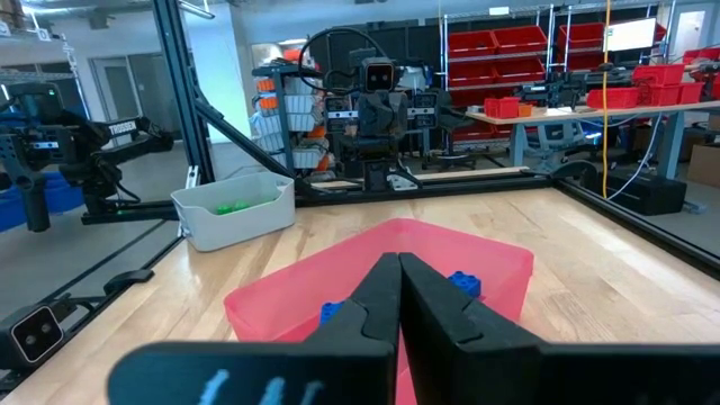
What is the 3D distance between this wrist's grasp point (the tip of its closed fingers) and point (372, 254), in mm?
342

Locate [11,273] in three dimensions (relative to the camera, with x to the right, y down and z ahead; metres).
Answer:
(-2.018, 0.397, 2.081)

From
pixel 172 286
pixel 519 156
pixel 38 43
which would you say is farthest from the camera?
pixel 38 43

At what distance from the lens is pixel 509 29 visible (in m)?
4.033

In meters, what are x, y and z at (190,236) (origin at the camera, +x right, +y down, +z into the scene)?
(-0.282, 0.052, 0.597)

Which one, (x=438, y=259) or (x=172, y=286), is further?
(x=172, y=286)

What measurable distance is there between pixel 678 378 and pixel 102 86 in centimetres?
525.7

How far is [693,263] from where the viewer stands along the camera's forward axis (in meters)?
0.424

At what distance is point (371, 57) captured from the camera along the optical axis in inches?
23.13

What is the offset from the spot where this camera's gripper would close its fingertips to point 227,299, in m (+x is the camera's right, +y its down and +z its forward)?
(-0.130, 0.066, 0.214)

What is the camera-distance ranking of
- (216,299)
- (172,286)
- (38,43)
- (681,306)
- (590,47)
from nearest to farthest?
(681,306), (216,299), (172,286), (38,43), (590,47)

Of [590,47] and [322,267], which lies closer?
[322,267]

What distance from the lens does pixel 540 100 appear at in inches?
99.84

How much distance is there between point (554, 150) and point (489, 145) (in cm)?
93.7

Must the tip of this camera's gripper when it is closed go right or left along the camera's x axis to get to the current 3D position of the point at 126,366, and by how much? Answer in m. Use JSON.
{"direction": "left", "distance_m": 0.034}

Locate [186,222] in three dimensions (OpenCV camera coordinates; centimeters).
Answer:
(-28.2, 2.8, 58.3)

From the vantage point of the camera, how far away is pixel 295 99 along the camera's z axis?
286.6cm

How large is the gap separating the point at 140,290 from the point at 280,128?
2.480 m

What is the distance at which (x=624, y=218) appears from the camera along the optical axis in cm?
54.3

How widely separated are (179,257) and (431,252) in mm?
399

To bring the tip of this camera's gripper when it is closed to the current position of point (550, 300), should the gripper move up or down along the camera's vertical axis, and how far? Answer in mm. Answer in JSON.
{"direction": "down", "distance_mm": 85}

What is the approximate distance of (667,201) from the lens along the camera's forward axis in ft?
8.520

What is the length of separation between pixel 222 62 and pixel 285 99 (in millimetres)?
2016

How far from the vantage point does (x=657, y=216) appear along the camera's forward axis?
2588 millimetres

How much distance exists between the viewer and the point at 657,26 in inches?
131.97

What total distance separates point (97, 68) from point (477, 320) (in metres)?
5.257
